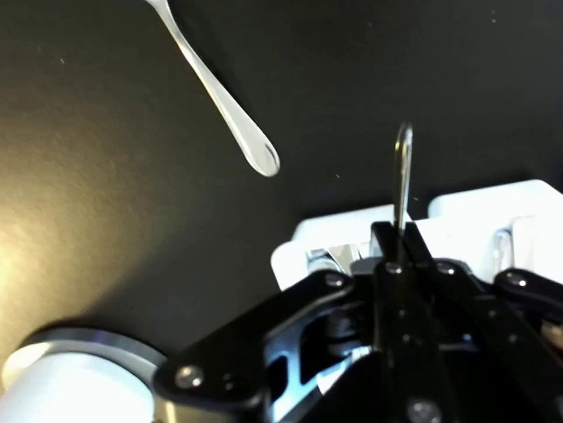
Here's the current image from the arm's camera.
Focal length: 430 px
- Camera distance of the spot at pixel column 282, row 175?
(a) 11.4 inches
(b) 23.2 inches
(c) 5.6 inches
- a
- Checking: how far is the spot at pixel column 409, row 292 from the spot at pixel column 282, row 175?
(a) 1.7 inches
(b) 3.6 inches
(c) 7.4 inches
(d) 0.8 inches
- c
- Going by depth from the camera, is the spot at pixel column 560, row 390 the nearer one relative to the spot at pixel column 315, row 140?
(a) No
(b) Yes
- b
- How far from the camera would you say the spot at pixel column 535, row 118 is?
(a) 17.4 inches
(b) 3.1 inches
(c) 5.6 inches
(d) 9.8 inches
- d
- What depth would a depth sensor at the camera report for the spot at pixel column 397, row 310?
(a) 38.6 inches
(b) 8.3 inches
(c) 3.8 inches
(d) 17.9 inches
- c
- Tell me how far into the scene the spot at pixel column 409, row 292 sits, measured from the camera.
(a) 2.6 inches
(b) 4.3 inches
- b
